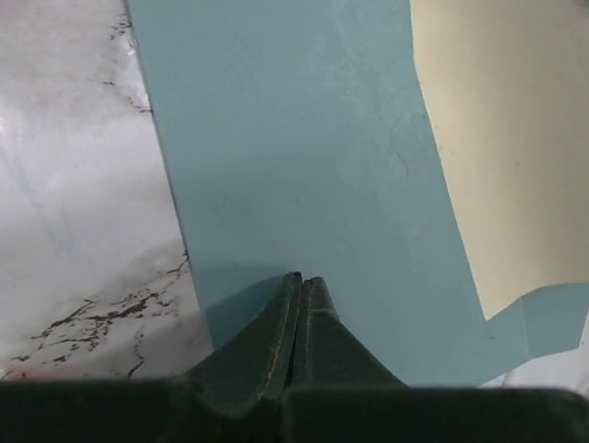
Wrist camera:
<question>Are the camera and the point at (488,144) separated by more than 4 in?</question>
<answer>yes</answer>
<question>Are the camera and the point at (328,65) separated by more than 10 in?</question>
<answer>no</answer>
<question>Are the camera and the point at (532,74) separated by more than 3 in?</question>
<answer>yes</answer>
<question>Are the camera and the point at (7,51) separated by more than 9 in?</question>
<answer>no</answer>
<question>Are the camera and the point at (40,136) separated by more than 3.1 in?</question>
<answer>yes</answer>
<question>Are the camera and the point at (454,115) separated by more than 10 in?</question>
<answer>no</answer>
